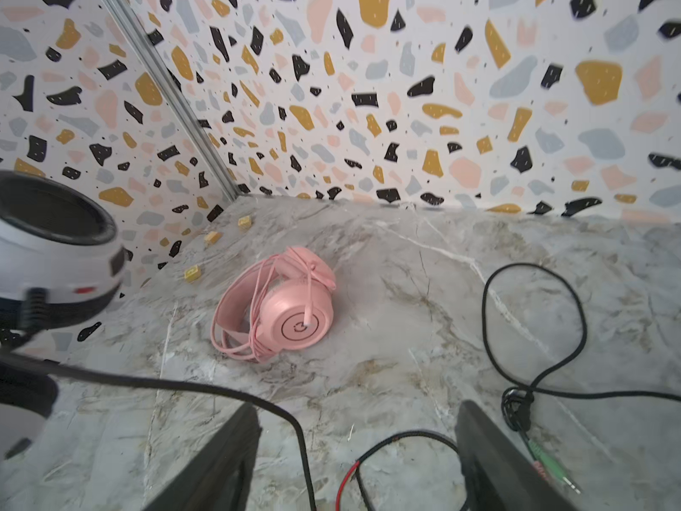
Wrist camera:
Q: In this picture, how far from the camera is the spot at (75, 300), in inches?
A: 6.9 inches
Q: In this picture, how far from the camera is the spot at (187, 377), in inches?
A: 18.6 inches
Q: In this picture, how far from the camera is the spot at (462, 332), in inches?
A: 14.6 inches
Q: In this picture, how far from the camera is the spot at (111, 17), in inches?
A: 25.6 inches
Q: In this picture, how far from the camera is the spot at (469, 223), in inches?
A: 19.8 inches
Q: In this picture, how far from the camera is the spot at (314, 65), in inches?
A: 20.8 inches
